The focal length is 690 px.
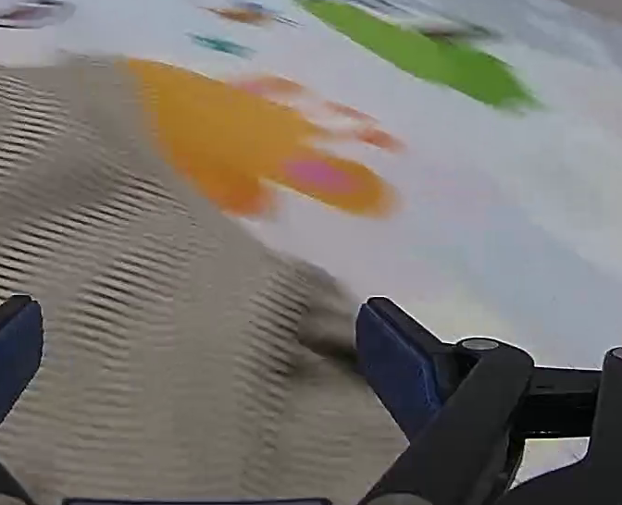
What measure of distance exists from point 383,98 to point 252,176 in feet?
0.587

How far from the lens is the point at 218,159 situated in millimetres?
362

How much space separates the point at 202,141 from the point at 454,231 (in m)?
0.146

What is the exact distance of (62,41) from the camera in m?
0.452

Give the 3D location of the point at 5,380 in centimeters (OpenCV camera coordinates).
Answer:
(-4.7, 2.2, 10.0)

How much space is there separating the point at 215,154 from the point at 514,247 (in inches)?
6.70

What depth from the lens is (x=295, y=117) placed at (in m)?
0.425

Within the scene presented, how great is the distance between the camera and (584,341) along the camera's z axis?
12.12 inches

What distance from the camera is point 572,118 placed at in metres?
0.559

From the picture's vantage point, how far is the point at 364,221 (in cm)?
34.8

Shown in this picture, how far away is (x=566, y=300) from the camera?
33.3cm

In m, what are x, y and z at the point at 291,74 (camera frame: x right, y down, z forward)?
(-0.013, -0.131, 0.495)

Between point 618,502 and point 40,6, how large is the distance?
0.554 meters

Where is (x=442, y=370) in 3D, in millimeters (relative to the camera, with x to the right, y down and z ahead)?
(20, 18, 101)

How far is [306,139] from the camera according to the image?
1.312ft

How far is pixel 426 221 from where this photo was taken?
36.4 cm

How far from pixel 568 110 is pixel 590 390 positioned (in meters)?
0.539
